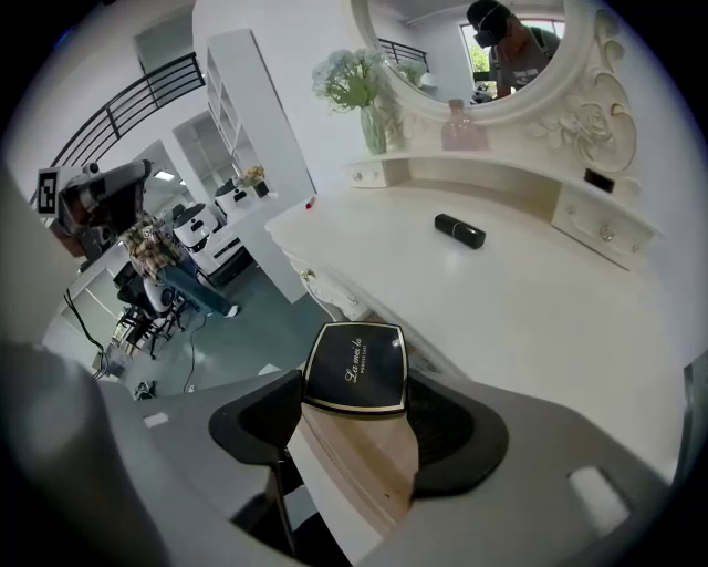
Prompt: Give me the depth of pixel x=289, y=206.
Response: I'd say 100.7 cm.

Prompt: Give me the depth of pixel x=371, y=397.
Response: I'd say 9.1 cm.

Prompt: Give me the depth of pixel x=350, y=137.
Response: I'd say 52.4 cm.

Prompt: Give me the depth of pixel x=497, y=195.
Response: I'd say 27.6 cm.

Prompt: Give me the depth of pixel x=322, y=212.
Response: I'd say 43.1 cm.

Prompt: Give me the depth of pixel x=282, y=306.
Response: I'd say 141.5 cm.

